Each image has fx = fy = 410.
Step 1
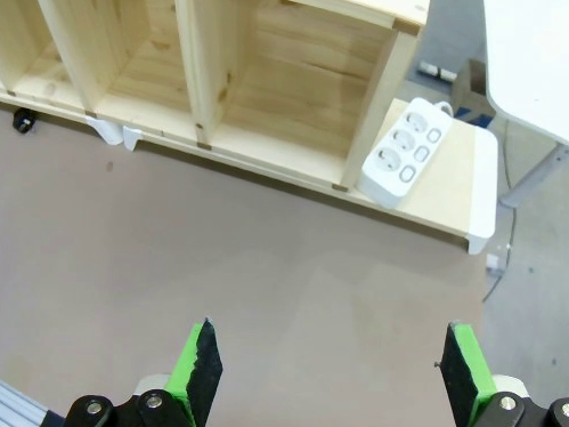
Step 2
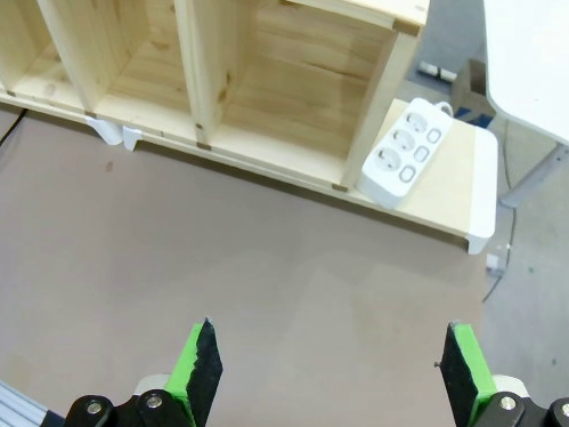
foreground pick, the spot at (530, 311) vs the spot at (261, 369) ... The spot at (261, 369)
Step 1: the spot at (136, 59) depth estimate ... 59.7cm
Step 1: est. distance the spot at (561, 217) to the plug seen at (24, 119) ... 213.7cm
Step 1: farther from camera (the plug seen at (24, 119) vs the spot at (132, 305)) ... The plug seen at (24, 119)
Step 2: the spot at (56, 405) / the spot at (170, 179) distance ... 36.0cm
